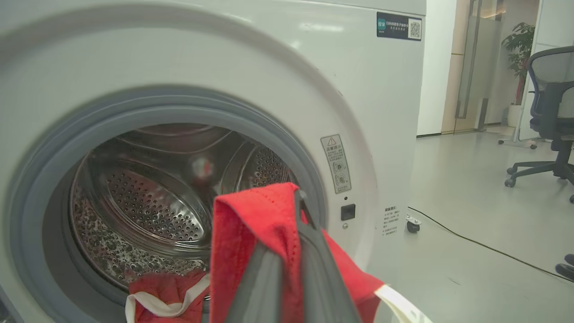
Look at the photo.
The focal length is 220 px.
Please tell me the depth of point column 251, row 32 as seen from the camera. Answer in a sentence. -> The photo places point column 251, row 32 at a depth of 17.7 cm.
I want to know how far point column 348, row 152 is from the camera. Answer in a sentence. -> The distance between the lens and point column 348, row 152 is 25.5 cm.
Estimate depth: point column 480, row 278. Answer in a sentence. -> Point column 480, row 278 is at a depth of 68.4 cm.
How much distance lies between point column 229, row 181 and point column 348, row 152, point to point? Answer in a sentence. -> The distance of point column 229, row 181 from point column 348, row 152 is about 35.3 cm.
